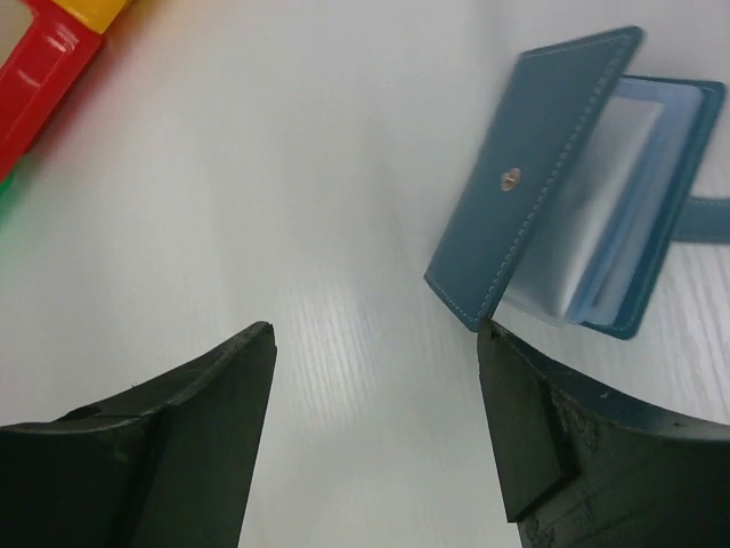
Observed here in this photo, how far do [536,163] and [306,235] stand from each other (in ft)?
0.42

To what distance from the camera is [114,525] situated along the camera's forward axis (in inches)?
2.54

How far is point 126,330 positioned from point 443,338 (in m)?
0.21

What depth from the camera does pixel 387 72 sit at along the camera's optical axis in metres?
0.22

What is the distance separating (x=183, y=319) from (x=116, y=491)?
22.5 centimetres

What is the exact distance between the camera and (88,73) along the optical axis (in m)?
0.29

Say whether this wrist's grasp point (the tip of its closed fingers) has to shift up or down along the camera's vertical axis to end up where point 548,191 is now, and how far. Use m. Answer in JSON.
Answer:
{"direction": "up", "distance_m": 0.047}

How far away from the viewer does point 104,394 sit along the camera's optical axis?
297 millimetres

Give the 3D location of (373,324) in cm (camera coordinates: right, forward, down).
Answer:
(0.1, 23.0, 2.6)

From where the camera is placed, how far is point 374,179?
0.745 ft

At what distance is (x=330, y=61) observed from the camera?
23.3 centimetres

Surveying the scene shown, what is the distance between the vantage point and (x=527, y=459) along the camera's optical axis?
98 mm

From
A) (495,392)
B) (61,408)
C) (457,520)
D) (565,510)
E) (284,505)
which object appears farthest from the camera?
(61,408)

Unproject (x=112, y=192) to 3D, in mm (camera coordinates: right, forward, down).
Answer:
(-168, 287, -54)

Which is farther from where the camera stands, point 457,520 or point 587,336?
point 457,520

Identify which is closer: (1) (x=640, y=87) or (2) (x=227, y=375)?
(2) (x=227, y=375)

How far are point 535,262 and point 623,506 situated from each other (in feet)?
0.44

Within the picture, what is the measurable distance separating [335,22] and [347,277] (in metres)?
0.13

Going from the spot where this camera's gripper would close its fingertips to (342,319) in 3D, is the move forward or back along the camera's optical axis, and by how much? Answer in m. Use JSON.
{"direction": "forward", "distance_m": 0.086}

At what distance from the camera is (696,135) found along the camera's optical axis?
167 mm

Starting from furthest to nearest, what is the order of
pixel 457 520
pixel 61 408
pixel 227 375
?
pixel 61 408 → pixel 457 520 → pixel 227 375

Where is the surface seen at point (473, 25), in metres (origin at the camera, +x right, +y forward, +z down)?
(0.048, 0.208, -0.117)

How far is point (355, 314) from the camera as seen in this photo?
23.3 centimetres

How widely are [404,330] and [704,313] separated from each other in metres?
0.13

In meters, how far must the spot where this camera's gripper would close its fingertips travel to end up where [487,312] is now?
0.04

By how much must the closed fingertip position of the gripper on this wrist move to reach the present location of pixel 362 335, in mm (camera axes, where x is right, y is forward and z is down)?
(-5, 83, 12)

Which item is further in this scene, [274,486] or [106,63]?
[106,63]
